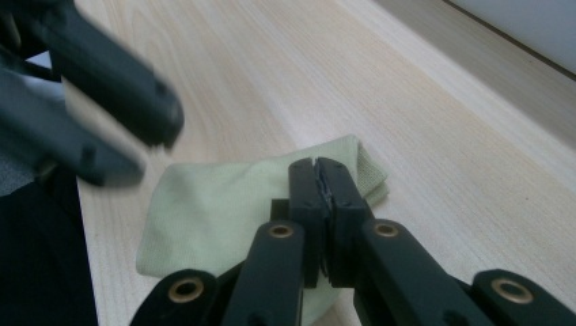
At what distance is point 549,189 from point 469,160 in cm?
3.1

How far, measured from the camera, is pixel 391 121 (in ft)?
0.49

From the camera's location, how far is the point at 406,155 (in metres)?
0.14

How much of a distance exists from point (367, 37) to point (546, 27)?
8.6 cm

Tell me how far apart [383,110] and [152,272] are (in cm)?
13.1

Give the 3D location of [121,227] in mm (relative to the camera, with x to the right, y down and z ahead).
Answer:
(-81, 32, 144)

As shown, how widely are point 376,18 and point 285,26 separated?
59 millimetres

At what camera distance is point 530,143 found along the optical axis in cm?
13.2

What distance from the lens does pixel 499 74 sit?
15.2 cm

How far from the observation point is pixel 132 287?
128 millimetres

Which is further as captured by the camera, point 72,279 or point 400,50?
point 72,279

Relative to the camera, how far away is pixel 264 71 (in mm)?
181

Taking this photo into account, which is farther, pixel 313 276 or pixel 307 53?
pixel 307 53

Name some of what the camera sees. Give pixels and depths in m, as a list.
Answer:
- pale green cloth (224,204): 0.121 m

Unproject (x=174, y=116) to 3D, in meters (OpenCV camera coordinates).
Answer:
(-0.031, -0.013, 0.081)

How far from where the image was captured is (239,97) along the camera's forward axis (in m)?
0.17

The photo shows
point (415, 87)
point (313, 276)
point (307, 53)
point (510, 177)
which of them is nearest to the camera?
point (313, 276)

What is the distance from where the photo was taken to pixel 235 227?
0.12 meters
